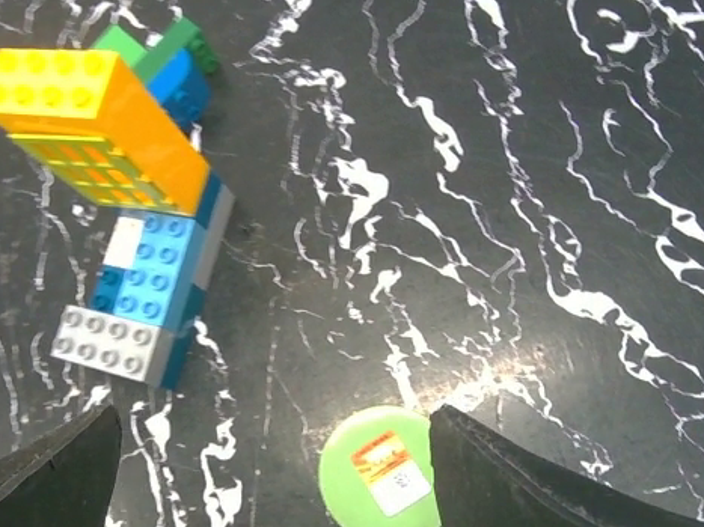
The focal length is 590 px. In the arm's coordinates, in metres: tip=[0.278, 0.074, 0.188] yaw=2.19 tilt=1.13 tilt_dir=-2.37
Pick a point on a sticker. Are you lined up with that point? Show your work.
Sticker: at (389, 472)
Going straight down, the gripper lands at: (331, 443)
Error right in the image: about 0.020 m
Error up in the image: about -0.011 m
Image right, in the arm's axes = (cos(yaw), sin(yaw)) = (cos(2.19), sin(2.19)) = (-0.580, 0.814)
Image up, in the arm's axes = (-sin(yaw), cos(yaw)) = (-0.814, -0.580)
Move = error right * image right + error up * image up = 0.020 * (-0.580, 0.814) + (-0.011) * (-0.814, -0.580) = (-0.003, 0.023) m
Target = tip + move = (0.278, 0.074) + (-0.003, 0.023) = (0.275, 0.097) m
Length of the move = sqrt((-0.003)^2 + 0.023^2) = 0.023 m
Lined up (within 0.02 m)? 0.023 >= 0.02, so no
